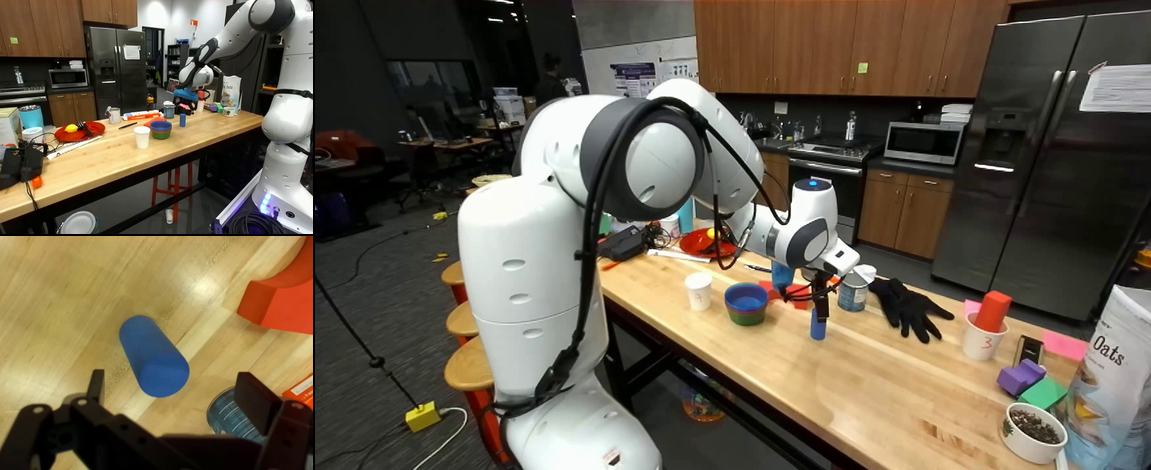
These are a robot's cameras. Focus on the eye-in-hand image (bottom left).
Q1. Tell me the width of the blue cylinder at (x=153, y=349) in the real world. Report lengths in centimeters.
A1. A grasp on the blue cylinder at (x=153, y=349) requires a jaw opening of about 3.5 cm.

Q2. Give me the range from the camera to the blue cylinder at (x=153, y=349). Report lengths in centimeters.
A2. Along the camera's viewing axis, the blue cylinder at (x=153, y=349) is 16.7 cm out.

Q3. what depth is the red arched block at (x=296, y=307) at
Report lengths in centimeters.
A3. The range from the camera to the red arched block at (x=296, y=307) is 20.6 cm.

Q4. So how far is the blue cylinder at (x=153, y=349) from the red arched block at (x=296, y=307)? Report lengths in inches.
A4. The distance of the blue cylinder at (x=153, y=349) from the red arched block at (x=296, y=307) is about 5.4 in.

